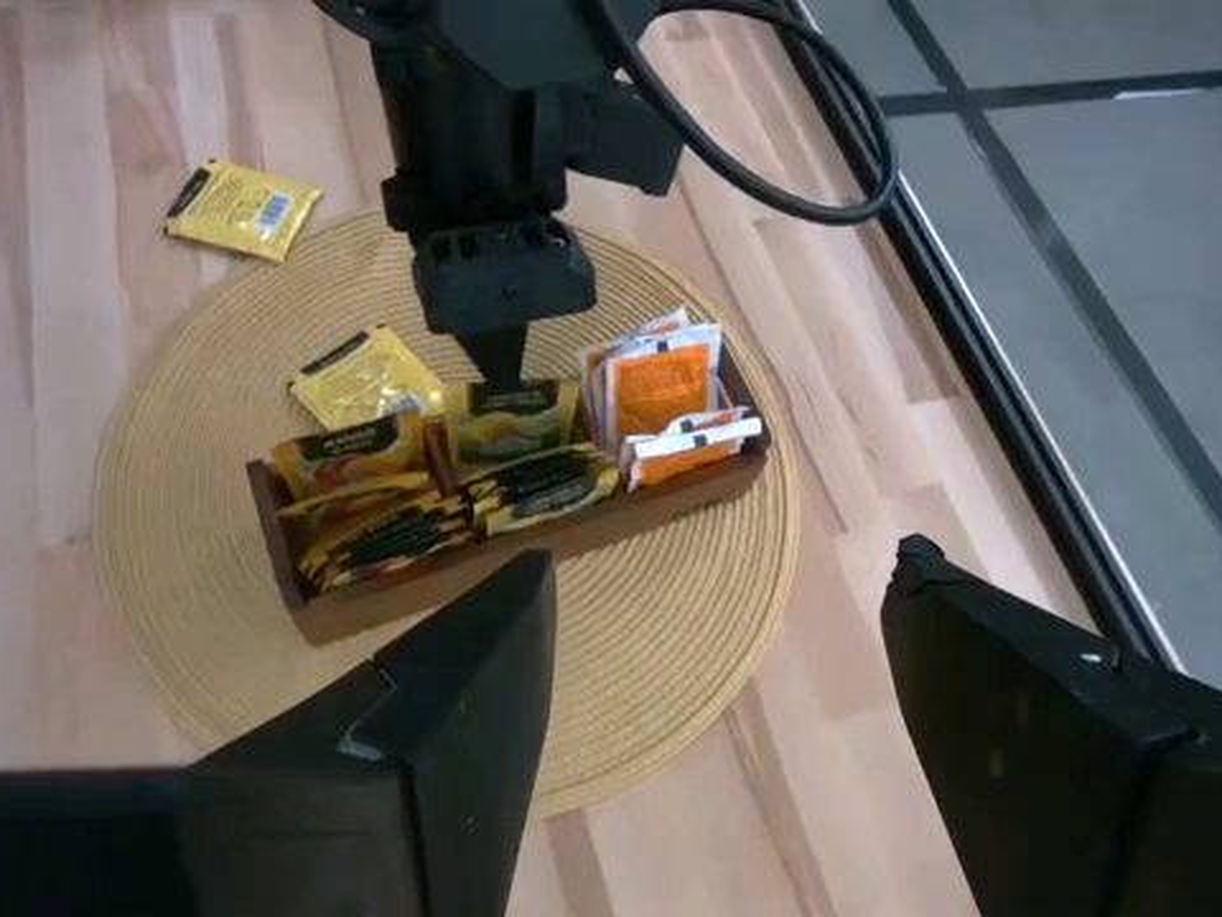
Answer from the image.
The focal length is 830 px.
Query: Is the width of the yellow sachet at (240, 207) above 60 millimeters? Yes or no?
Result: Yes.
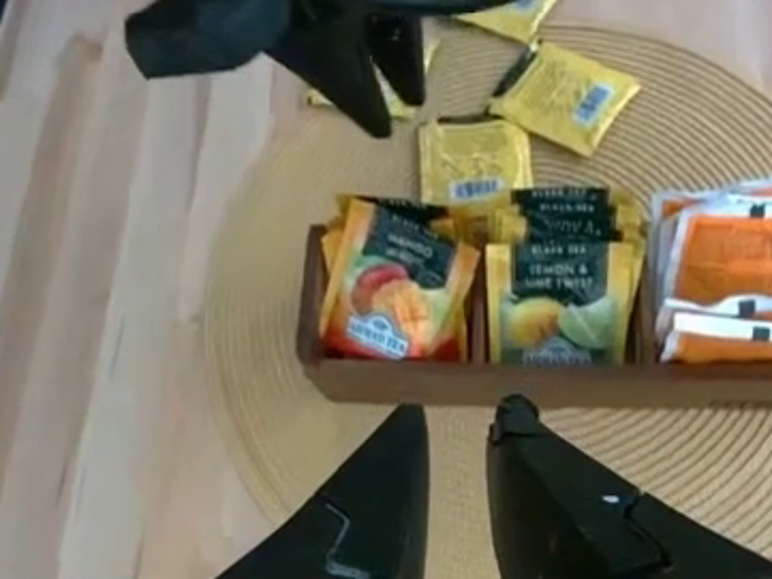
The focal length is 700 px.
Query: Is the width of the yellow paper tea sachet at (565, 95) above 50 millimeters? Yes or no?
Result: Yes.
